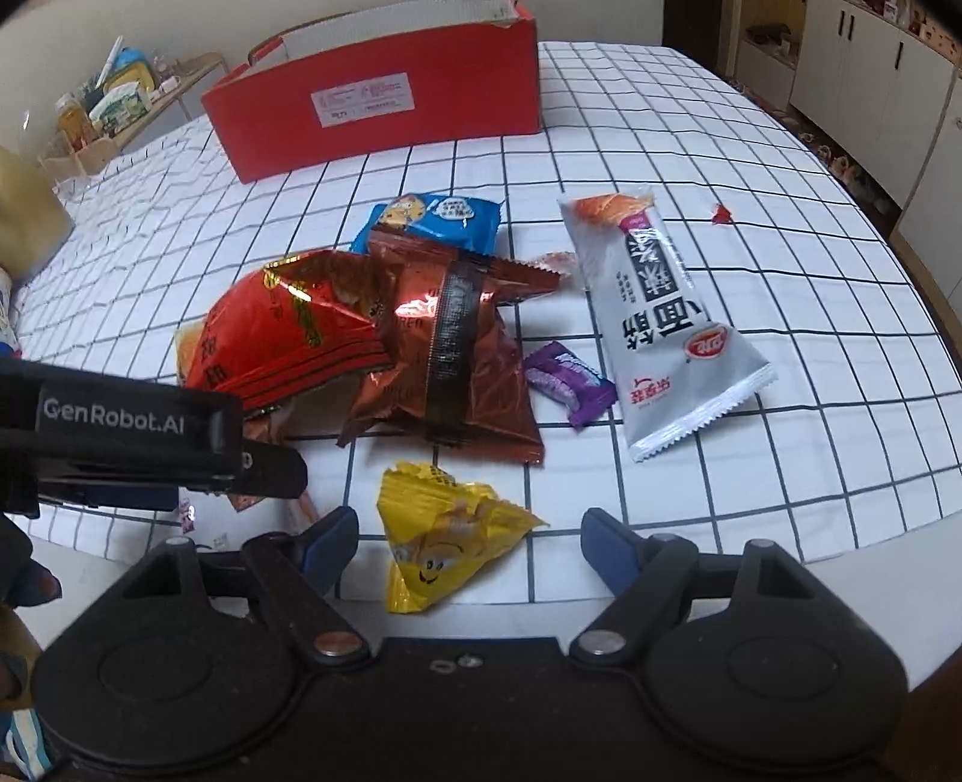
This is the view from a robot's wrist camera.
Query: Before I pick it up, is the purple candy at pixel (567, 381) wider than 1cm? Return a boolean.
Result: True
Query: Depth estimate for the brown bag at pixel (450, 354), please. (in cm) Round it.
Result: About 15cm.
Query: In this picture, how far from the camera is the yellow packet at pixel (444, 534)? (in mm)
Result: About 124mm.
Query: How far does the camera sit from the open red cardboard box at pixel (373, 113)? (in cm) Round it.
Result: About 29cm.
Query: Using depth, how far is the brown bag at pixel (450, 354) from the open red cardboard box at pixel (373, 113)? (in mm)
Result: About 262mm.
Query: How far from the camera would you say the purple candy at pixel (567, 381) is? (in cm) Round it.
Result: About 18cm.
